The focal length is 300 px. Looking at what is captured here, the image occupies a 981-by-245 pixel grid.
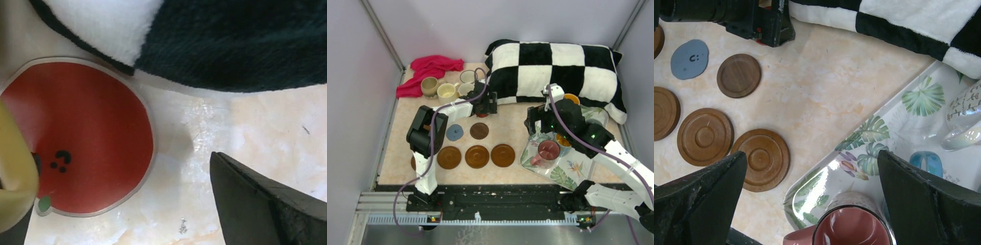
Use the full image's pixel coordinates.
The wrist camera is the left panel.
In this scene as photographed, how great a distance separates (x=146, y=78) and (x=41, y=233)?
10.3 cm

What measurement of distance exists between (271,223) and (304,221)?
0.017 meters

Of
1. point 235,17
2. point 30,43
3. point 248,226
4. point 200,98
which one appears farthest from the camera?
point 200,98

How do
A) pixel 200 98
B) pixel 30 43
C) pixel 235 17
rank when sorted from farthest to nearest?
1. pixel 200 98
2. pixel 30 43
3. pixel 235 17

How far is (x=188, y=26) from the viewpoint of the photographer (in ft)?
0.190

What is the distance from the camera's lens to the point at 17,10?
134 mm

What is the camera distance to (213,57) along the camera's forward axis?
7.2cm

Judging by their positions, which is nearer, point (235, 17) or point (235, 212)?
point (235, 17)

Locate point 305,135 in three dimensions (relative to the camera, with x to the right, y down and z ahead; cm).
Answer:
(8.1, 0.8, 18.5)

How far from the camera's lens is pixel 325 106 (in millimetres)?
184

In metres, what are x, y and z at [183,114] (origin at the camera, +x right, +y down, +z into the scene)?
(0.010, -0.005, 0.165)

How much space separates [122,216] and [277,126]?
0.102 m

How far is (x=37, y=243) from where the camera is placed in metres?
0.159

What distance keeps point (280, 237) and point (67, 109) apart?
0.355ft

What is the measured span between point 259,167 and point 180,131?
0.175 feet

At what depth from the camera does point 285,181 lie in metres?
0.188

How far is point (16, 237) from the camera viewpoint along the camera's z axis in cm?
11.2

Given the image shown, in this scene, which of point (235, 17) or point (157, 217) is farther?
point (157, 217)

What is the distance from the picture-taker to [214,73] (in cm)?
8.1

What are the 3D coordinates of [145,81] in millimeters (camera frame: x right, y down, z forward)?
(-10, -21, 155)

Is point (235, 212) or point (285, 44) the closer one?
point (285, 44)

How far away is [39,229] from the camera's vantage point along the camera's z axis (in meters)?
0.157
